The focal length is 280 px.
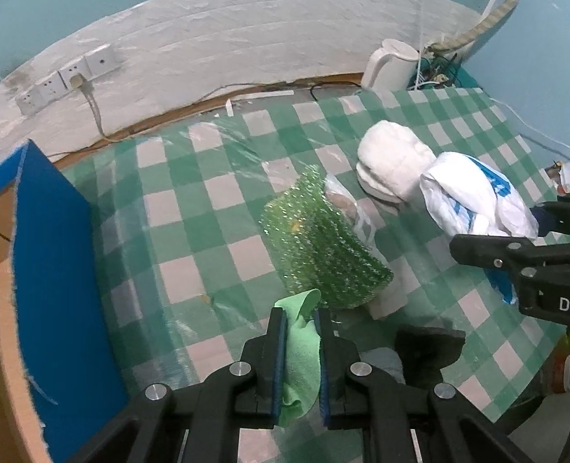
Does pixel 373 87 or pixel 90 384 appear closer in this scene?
pixel 90 384

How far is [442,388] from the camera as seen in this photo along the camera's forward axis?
59 millimetres

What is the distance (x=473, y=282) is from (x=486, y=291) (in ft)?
0.07

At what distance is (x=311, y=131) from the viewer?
0.934ft

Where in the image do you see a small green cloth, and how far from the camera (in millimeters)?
[301, 369], 94 millimeters

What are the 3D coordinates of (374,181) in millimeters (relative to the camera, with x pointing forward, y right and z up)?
(243, 83, 47)

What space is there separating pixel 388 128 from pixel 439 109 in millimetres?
175

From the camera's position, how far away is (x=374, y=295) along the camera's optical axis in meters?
0.18

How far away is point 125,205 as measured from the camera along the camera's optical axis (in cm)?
22.5

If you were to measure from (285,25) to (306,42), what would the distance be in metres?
0.10

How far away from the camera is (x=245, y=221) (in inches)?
9.43

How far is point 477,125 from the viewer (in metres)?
0.33

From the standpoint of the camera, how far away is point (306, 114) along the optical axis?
0.940 feet

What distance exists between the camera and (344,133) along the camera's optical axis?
0.29m

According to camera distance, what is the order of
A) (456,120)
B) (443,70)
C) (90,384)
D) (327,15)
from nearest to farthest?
(90,384) < (456,120) < (327,15) < (443,70)

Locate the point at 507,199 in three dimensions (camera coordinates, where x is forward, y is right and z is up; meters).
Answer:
(0.120, 0.128, 0.021)

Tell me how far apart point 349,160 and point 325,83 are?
2.396ft

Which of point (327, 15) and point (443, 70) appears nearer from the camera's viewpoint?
point (327, 15)
